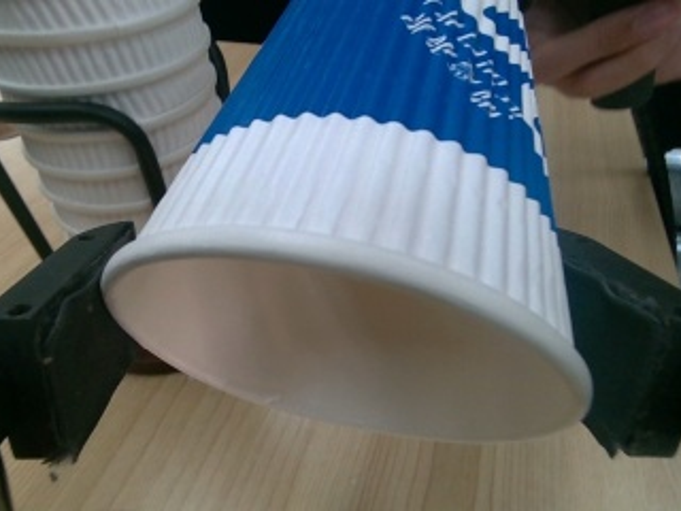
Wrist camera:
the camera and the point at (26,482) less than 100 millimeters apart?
Nope

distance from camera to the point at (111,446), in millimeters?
185 millimeters

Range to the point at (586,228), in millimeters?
297 millimeters

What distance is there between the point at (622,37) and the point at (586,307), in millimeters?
172 millimeters

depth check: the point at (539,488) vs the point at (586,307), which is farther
The point at (539,488)

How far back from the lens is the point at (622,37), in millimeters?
192 millimeters

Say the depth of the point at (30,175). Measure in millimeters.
331 millimeters

